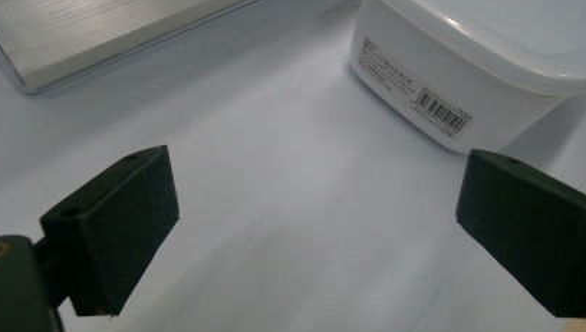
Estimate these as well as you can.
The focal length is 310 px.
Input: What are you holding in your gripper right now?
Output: Nothing, the gripper is empty.
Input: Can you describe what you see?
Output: Two dark gripper fingers are spread apart at the left and right of the view. Beyond them, a white lidded container with a printed barcode label is at the upper right, and part of a flat, pale wood-grained object with a grey rim is at the upper left. The space between the fingers is clear.
Input: Distance of pixel (354, 56) from the lens, in centimeters?
Output: 18 cm
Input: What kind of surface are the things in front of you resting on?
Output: They are resting on a plain, smooth white surface.
Input: In this image, which is closer: pixel (490, 206) or pixel (129, 101)?
Output: pixel (490, 206)
Input: What distance is the barcode sticker at pixel (443, 109) from the camera at, in centimeters?
Output: 16 cm
